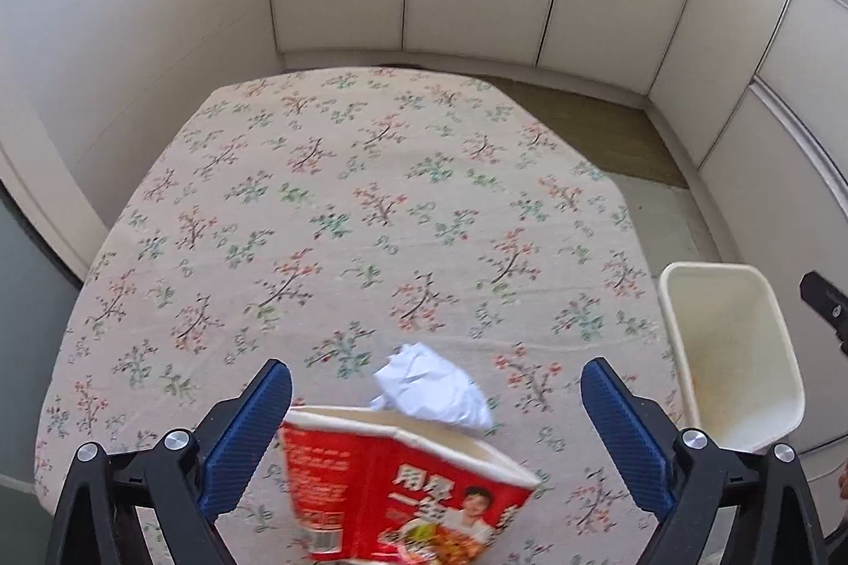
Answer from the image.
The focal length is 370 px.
estimated depth of the crumpled white paper ball near (433, 390) - 202 mm
the crumpled white paper ball near (433, 390) longest dimension - 68 mm
the crushed red instant-noodle cup near (403, 494) distance from lens - 178 mm
d(the crushed red instant-noodle cup near (403, 494), the crumpled white paper ball near (433, 390)) - 65 mm
